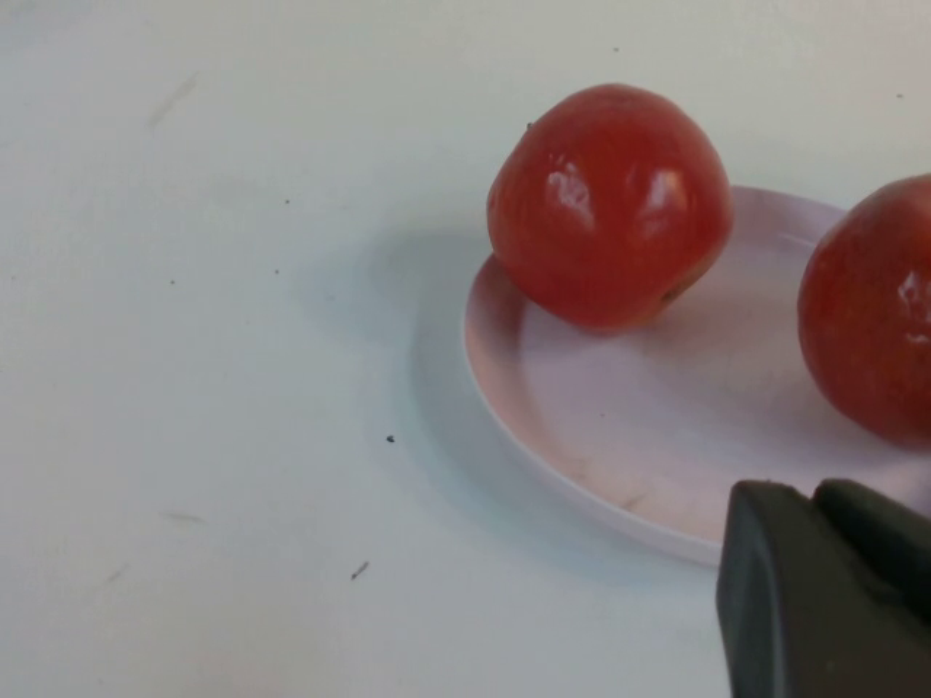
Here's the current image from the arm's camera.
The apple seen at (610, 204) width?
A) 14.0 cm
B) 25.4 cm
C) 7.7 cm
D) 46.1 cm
C)
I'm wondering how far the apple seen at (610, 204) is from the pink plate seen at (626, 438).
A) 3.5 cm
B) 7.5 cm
B)
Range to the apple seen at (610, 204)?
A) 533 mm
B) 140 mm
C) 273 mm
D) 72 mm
C)
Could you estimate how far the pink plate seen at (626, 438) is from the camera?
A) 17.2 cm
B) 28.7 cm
B)
